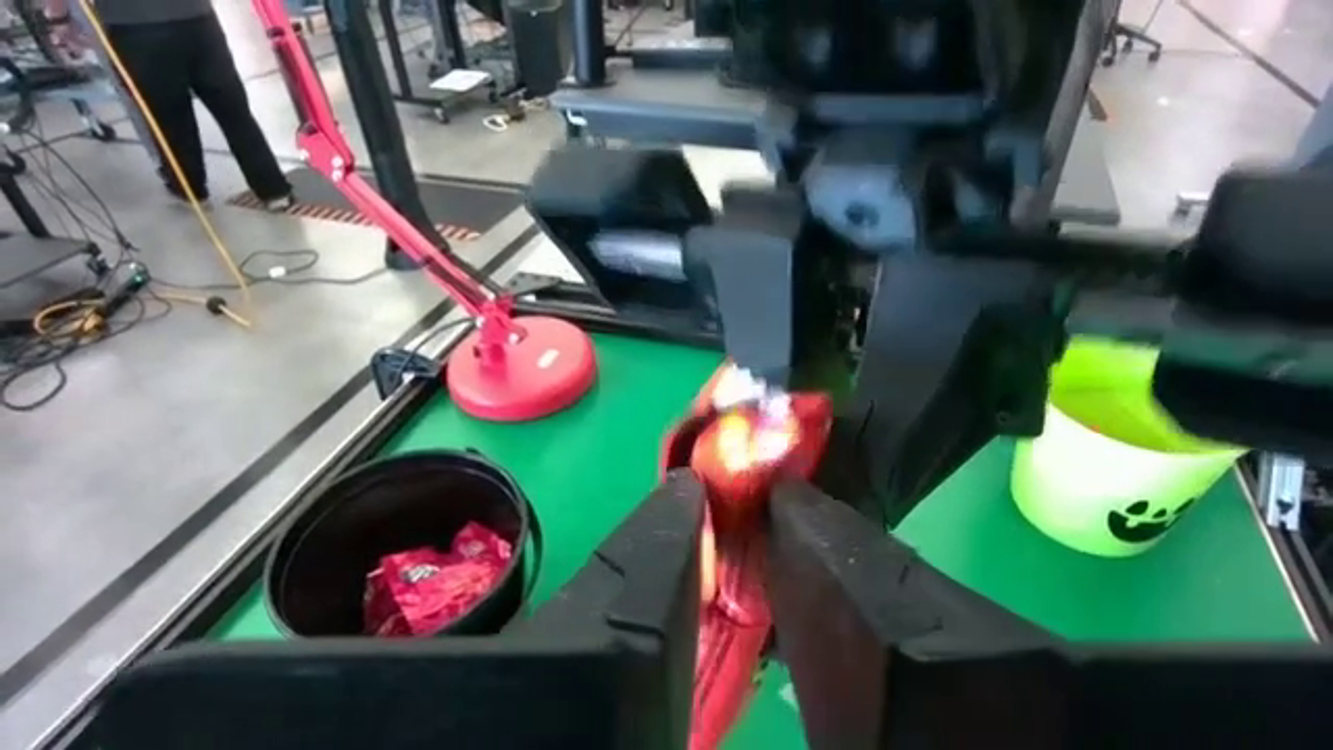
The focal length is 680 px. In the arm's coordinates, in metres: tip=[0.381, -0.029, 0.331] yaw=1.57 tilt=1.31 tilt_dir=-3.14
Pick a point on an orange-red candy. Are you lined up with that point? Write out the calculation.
Orange-red candy: at (734, 546)
Where the gripper would land, going straight down: (732, 534)
Error right in the image ≈ 0.001 m
Error up in the image ≈ -0.003 m
Image right, in the arm's axes = (cos(yaw), sin(yaw)) = (cos(1.57), sin(1.57)) = (0.001, 1.000)
Image up, in the arm's axes = (-sin(yaw), cos(yaw)) = (-1.000, 0.001)
Move = error right * image right + error up * image up = 0.001 * (0.001, 1.000) + (-0.003) * (-1.000, 0.001) = (0.003, 0.001) m
Target = tip + move = (0.381, -0.029) + (0.003, 0.001) = (0.384, -0.028) m
Distance to move = sqrt(0.003^2 + 0.001^2) = 0.003 m
Lined up (within 0.02 m)? 0.003 < 0.02, so yes
